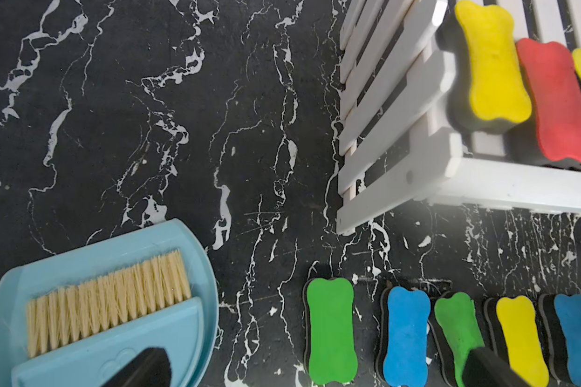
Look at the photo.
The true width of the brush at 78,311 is 1.4 inches.
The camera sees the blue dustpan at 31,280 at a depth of 8.9 inches.
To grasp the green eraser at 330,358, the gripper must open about 1.4 inches.
